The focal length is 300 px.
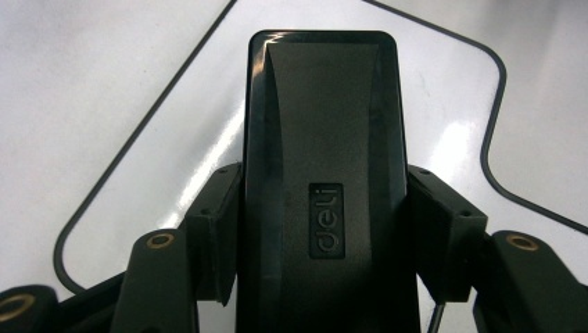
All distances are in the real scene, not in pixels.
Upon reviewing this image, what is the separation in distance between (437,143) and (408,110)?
23 mm

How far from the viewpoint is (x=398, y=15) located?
0.179 metres

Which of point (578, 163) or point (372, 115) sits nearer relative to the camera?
point (372, 115)

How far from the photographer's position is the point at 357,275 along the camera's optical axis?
7.4cm

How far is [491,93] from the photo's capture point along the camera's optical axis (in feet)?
0.540

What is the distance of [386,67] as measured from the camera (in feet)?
0.291

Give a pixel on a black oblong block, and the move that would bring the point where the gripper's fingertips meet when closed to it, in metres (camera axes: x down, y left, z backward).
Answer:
(322, 160), offset (-0.009, 0.002, 0.032)

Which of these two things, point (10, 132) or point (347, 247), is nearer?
point (347, 247)

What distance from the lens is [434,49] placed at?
0.566 ft

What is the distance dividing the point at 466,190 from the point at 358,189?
0.309 ft

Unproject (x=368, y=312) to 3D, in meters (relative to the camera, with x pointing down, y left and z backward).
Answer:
(0.035, -0.018, -0.072)

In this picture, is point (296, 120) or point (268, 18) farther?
point (268, 18)

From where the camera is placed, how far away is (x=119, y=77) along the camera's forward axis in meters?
0.161

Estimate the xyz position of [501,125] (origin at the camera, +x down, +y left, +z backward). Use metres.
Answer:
(-0.022, -0.112, -0.161)

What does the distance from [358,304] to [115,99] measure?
15.4 cm

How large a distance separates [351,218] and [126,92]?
0.465ft

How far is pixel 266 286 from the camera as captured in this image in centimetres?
7.2

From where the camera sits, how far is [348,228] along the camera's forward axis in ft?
0.253
